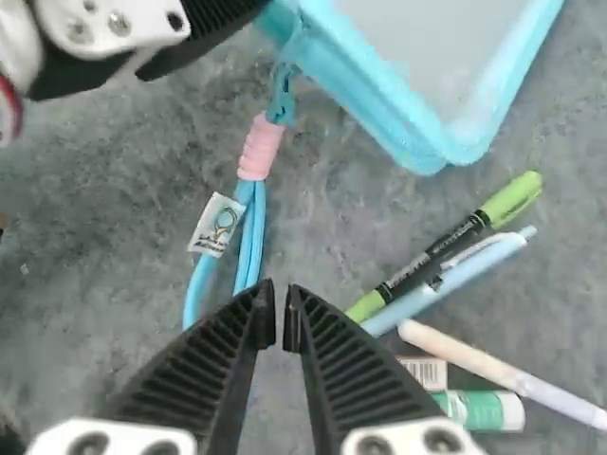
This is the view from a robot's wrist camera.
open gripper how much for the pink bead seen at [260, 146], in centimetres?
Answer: About 1.7cm.
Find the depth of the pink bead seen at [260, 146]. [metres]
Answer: About 0.215m.
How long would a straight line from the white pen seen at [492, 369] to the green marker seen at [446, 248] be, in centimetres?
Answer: About 7.2cm.
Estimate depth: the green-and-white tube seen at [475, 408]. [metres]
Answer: About 0.228m.
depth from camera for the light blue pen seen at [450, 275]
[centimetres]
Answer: About 23.7cm.
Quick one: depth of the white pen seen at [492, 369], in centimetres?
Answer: About 23.8cm.
